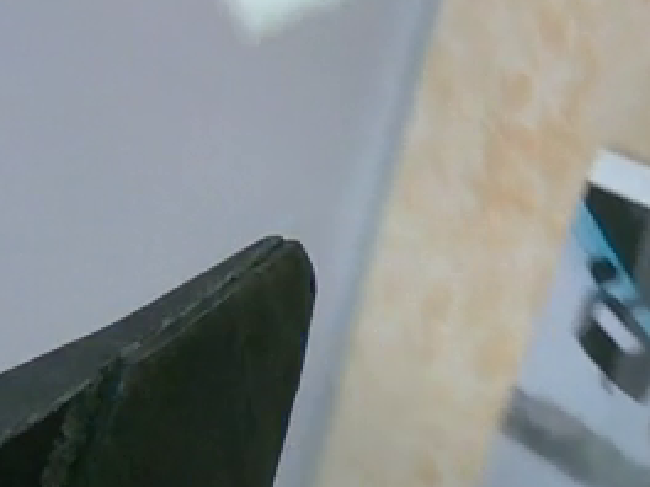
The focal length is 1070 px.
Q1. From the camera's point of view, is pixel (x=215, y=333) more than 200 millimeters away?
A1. no

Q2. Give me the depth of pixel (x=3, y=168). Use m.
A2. It's roughly 0.562 meters from the lens.

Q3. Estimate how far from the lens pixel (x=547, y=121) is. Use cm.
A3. Close to 54.4 centimeters.

